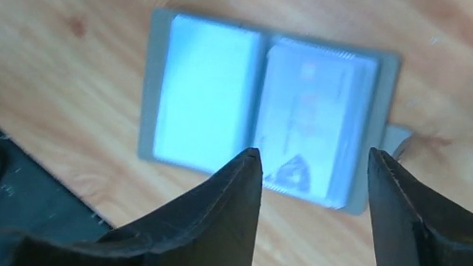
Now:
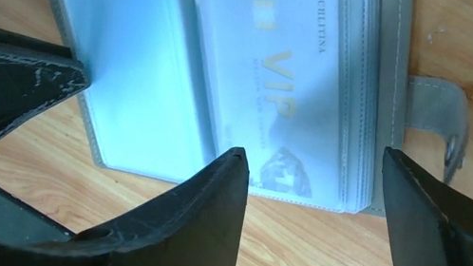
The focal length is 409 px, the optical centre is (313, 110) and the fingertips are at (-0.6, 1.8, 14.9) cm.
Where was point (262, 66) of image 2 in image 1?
[297, 102]
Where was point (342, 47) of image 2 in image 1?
[350, 99]
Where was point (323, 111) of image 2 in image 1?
[330, 135]
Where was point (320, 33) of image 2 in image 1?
[339, 89]
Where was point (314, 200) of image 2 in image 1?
[310, 196]
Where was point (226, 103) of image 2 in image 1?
[267, 122]
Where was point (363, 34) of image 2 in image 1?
[365, 94]
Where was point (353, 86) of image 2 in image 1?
[353, 123]
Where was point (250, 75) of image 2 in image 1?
[288, 106]
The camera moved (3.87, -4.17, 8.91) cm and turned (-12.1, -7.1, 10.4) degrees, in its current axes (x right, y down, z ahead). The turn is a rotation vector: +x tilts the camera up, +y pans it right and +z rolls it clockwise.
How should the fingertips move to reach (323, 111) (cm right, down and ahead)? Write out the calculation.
Match in image 1: (330, 135)
Lens distortion: small
With the camera's turn undone = (330, 135) rotated by (12.1, 7.1, -10.4) degrees = (378, 40)
Parallax in y = 40 - 111 = -71 px
Pixels from centre = 40 - 110 = -70 px
Depth = (focal length × move down - pixels from centre × move ahead) / parallax = (409 × (-4.17) - (-70) × 8.91) / (-71) = (-1705.53 - (-623.7)) / (-71) = -1081.83 / (-71) = 15.2 cm
Right of the camera = (x - centre x) × depth / focal length = (323 - 313) × 15.2 / 409 = 0.4 cm
Down from the camera = (y - centre y) × depth / focal length = (111 - 110) × 15.2 / 409 = 0.0 cm
Offset = (right, down, depth) - fingertips = (0.4, 0.0, 15.2) - (-0.6, 1.8, 14.9) = (1.0, -1.8, 0.3) cm
Is that point where the fingertips would close? no
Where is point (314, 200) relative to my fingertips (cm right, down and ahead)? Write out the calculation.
Match in image 1: (310, 196)
Lens distortion: small
With the camera's turn undone = (310, 196) rotated by (12.1, 7.1, -10.4) degrees = (368, 104)
Parallax in y = 104 - 200 = -96 px
Pixels from centre = 104 - 110 = -6 px
Depth = (focal length × move down - pixels from centre × move ahead) / parallax = (409 × (-4.17) - (-6) × 8.91) / (-96) = (-1705.53 - (-53.46)) / (-96) = -1652.07 / (-96) = 17.2 cm
Right of the camera = (x - centre x) × depth / focal length = (314 - 313) × 17.2 / 409 = 0.0 cm
Down from the camera = (y - centre y) × depth / focal length = (200 - 110) × 17.2 / 409 = 3.8 cm
Offset = (right, down, depth) - fingertips = (0.0, 3.8, 17.2) - (-0.6, 1.8, 14.9) = (0.6, 2.0, 2.3) cm
Is that point where the fingertips would close? no
